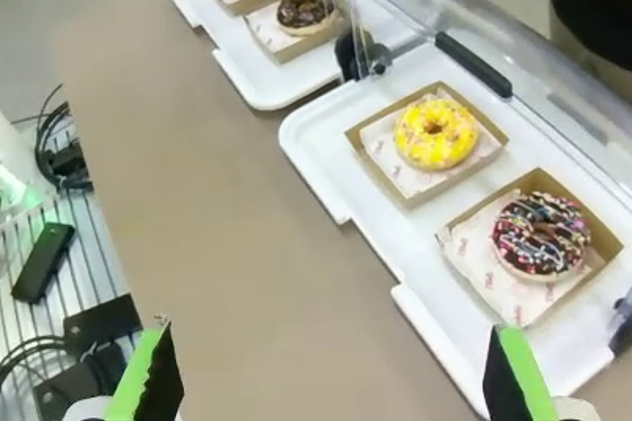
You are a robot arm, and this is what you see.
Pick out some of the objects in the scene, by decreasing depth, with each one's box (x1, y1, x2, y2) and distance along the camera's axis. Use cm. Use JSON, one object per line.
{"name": "yellow donut", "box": [395, 99, 480, 171], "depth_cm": 65.7}
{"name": "cardboard box", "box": [346, 82, 508, 209], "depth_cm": 62.5}
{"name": "cardboard box", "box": [437, 168, 623, 327], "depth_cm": 56.0}
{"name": "chocolate donut", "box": [492, 192, 591, 283], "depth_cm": 51.3}

